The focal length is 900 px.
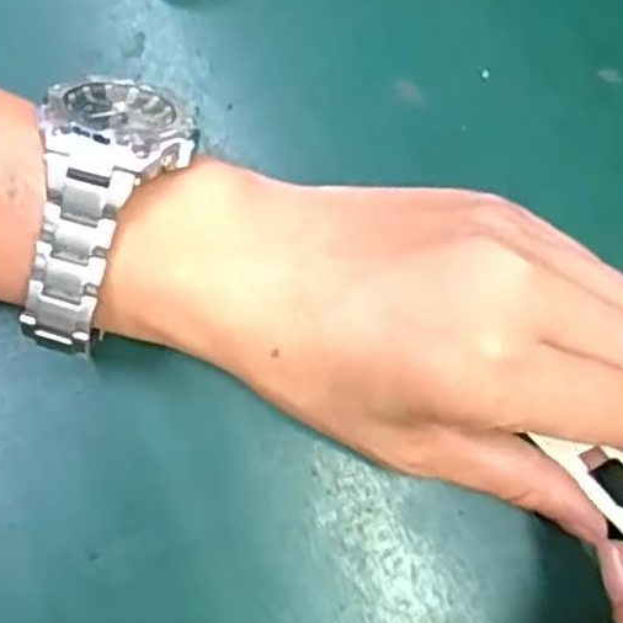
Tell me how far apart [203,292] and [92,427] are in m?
0.07

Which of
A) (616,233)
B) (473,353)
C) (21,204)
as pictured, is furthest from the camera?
(616,233)

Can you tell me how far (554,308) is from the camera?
23.8 cm

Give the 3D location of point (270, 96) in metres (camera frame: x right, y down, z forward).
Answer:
(-0.015, -0.077, 0.319)

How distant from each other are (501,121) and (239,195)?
110 millimetres

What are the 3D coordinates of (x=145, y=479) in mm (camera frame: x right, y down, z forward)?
(-55, 55, 296)

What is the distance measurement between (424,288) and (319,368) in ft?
0.12

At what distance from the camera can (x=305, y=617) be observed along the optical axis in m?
0.29

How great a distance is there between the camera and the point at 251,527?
0.965 ft

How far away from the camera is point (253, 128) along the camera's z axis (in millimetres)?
320

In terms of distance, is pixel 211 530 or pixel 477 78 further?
pixel 477 78

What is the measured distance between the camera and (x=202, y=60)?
0.32m

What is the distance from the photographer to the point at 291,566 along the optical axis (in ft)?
0.96

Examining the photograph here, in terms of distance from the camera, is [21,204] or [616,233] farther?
[616,233]

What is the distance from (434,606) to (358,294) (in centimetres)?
11.4

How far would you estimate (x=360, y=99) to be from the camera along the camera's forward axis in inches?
12.60

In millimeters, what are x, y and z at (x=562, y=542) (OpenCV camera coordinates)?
(79, 73, 300)

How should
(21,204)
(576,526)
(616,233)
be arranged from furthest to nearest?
(616,233) → (576,526) → (21,204)

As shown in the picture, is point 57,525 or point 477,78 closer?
point 57,525

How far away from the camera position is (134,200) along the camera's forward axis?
0.26 m

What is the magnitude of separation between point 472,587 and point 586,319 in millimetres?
103

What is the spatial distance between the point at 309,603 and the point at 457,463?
68mm

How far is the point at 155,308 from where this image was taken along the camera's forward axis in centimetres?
26.1
